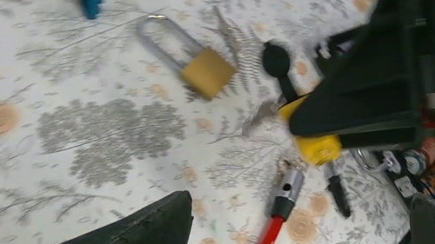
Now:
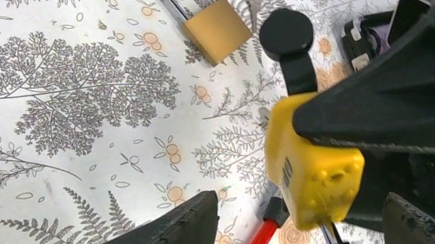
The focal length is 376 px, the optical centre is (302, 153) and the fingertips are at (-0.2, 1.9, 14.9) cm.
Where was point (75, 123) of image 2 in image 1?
[111, 161]
